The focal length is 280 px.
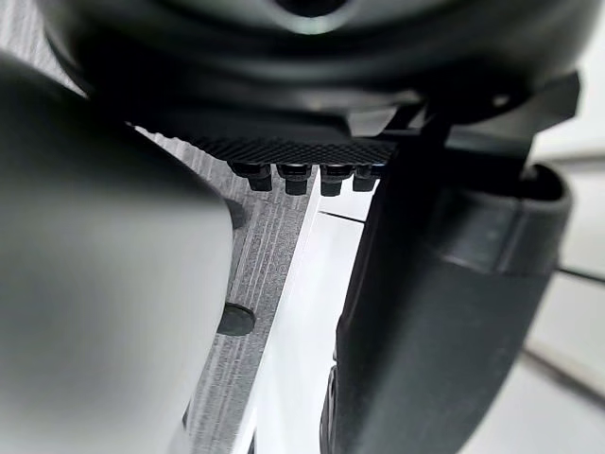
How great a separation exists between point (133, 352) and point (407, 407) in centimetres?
7.0

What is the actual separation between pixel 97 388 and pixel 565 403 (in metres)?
0.173

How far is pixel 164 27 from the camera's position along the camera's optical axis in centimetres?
4.2

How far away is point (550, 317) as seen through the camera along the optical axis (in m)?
0.135

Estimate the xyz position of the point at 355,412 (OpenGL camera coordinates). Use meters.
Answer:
(0.009, -0.039, -0.063)

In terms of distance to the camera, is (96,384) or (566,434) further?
(566,434)

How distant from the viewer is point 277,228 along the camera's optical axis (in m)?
0.617

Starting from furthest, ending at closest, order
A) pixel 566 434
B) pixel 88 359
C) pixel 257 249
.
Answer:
pixel 257 249 > pixel 566 434 > pixel 88 359

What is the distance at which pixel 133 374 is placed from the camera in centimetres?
7.6

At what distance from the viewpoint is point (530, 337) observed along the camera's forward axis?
0.462ft

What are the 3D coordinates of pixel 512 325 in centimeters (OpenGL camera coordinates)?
(3.4, -1.5, -4.8)

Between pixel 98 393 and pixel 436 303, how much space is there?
0.263 ft

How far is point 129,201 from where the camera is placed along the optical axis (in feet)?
0.227

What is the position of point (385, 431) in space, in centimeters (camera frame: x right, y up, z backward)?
(1.5, -4.2, -6.2)

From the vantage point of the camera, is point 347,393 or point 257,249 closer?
point 347,393

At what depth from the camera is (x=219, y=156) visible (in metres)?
0.079

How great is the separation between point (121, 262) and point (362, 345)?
61 mm

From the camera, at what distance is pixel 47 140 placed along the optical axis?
55 mm

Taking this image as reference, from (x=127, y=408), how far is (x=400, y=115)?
10.2 cm

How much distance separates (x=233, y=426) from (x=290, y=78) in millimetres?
811

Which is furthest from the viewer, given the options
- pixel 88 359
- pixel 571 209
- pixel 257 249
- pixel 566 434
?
pixel 257 249

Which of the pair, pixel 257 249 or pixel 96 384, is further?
pixel 257 249

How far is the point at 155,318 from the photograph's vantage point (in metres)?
0.080
